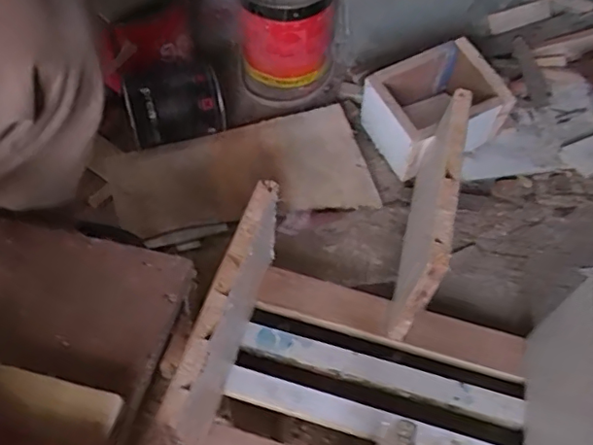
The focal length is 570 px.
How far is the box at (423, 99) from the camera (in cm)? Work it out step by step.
Edges: (369, 136), (500, 76)
True span ~ 20.4 cm
Span in pixels = sqrt((500 - 369)**2 + (136 - 76)**2) = 144 px
Depth = focal length * true span / span in pixels = 570 * 20.4 / 144 = 80.8 cm
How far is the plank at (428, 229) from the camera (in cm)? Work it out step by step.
Edges: (455, 90), (408, 331)
True span ~ 28.2 cm
Span in pixels = sqrt((455 - 408)**2 + (331 - 90)**2) = 246 px
Depth = focal length * true span / span in pixels = 570 * 28.2 / 246 = 65.3 cm
